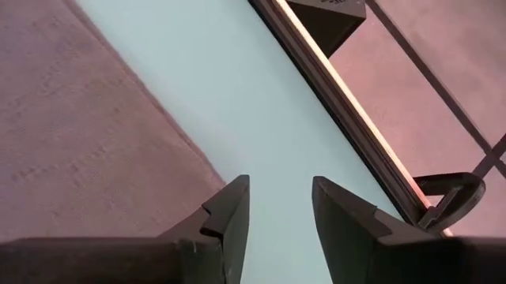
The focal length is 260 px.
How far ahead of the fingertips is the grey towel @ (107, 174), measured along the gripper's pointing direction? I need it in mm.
For the fingertips to be even with the grey towel @ (107, 174), the arm must advance 117 millimetres.
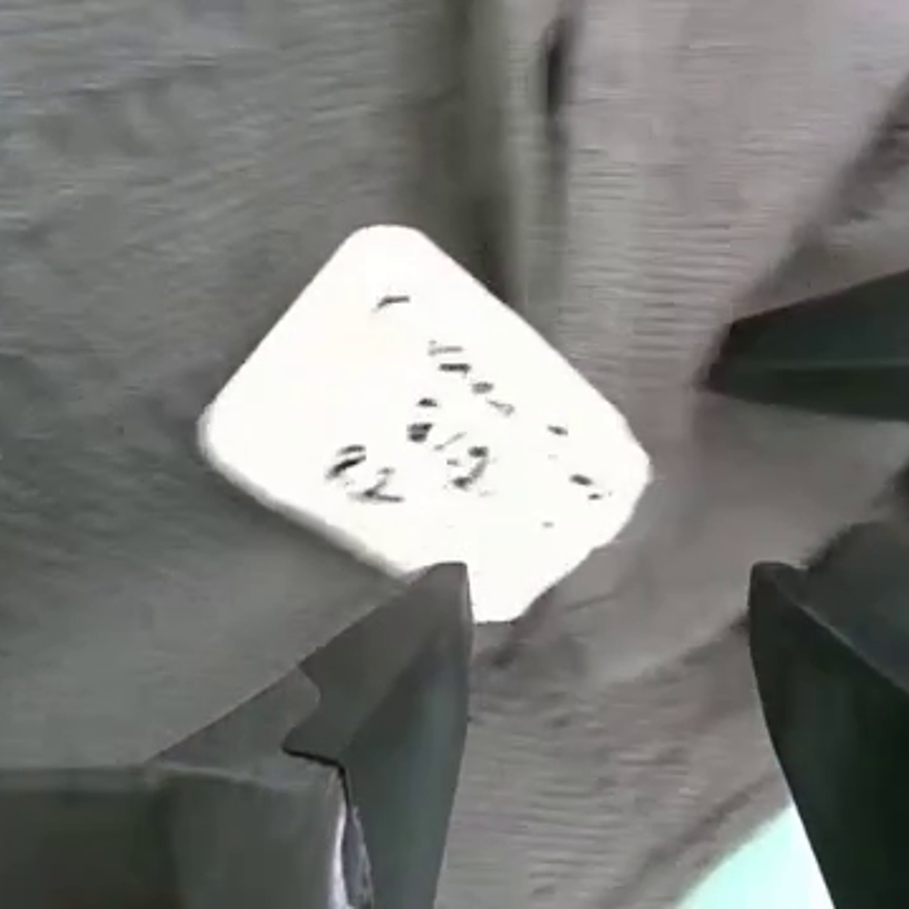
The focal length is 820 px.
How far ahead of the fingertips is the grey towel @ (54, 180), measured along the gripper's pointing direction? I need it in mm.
For the fingertips to be even with the grey towel @ (54, 180), the arm must advance 14 millimetres.
